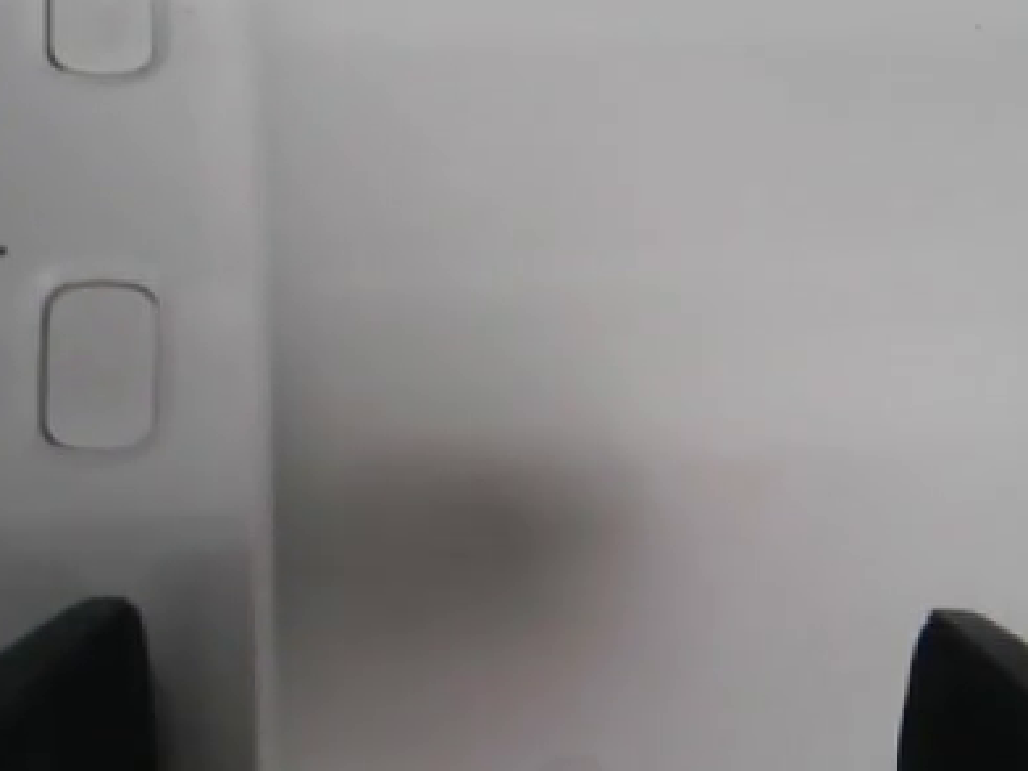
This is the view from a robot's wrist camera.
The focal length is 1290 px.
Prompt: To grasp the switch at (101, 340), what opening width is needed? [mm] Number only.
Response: 11

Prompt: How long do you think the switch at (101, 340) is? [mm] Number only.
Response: 17

